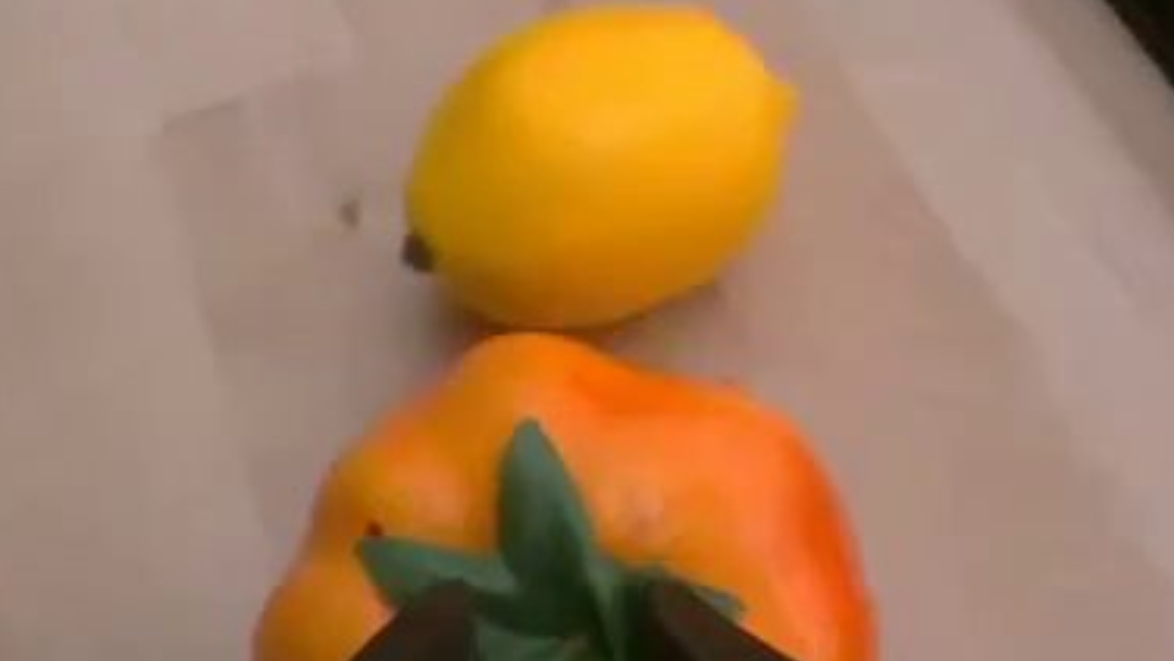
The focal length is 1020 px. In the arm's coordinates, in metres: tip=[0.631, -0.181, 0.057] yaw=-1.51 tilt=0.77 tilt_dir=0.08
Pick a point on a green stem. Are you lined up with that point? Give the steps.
Green stem: pixel (555, 562)
Spot straight below the gripper: (572, 625)
Offset right in the picture ≈ -0.002 m
Offset up in the picture ≈ 0.006 m
Picture right, in the arm's axes = (cos(yaw), sin(yaw)) = (cos(-1.51), sin(-1.51)) = (0.061, -0.998)
Picture up, in the arm's axes = (-sin(yaw), cos(yaw)) = (0.998, 0.061)
Move = offset right × picture right + offset up × picture up = -0.002 × (0.061, -0.998) + 0.006 × (0.998, 0.061) = (0.006, 0.002) m
New position = tip + move = (0.631, -0.181) + (0.006, 0.002) = (0.637, -0.179) m
Distance to move = √(0.006² + 0.002²) = 0.006 m
Lined up (within 0.02 m)? 0.006 < 0.02, so yes
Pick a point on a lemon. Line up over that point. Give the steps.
Lemon: pixel (596, 164)
Spot straight below the gripper: (572, 625)
Offset right in the picture ≈ 0.006 m
Offset up in the picture ≈ 0.072 m
Picture right, in the arm's axes = (cos(yaw), sin(yaw)) = (cos(-1.51), sin(-1.51)) = (0.061, -0.998)
Picture up, in the arm's axes = (-sin(yaw), cos(yaw)) = (0.998, 0.061)
Move = offset right × picture right + offset up × picture up = 0.006 × (0.061, -0.998) + 0.072 × (0.998, 0.061) = (0.072, -0.002) m
New position = tip + move = (0.631, -0.181) + (0.072, -0.002) = (0.703, -0.183) m
Distance to move = √(0.072² + (-0.002)²) = 0.072 m
Lined up before moving (within 0.02 m)? 0.072 ≥ 0.02, so no
